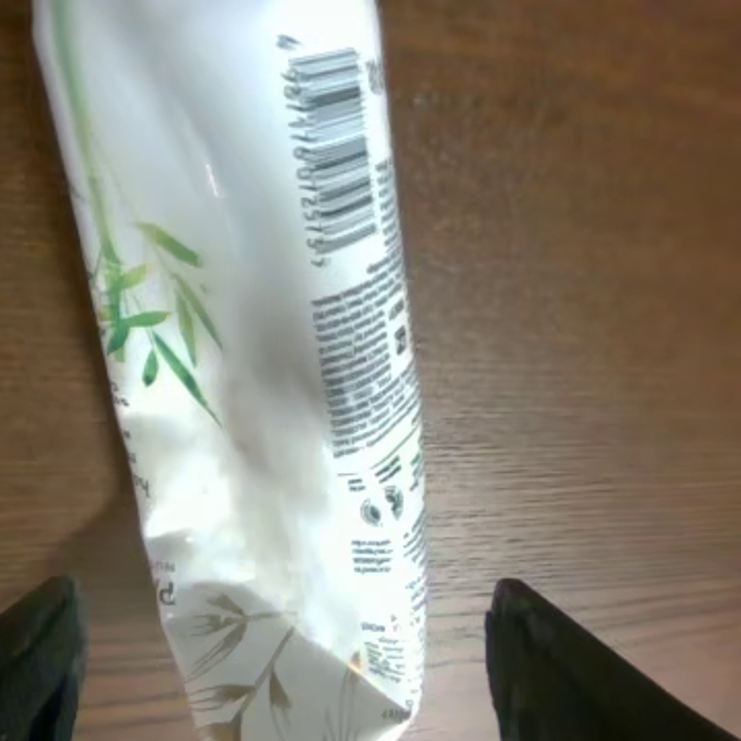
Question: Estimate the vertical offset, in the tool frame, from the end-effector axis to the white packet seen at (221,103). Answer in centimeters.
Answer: 7 cm up.

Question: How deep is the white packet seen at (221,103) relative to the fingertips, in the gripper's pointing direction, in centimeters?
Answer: 3 cm.

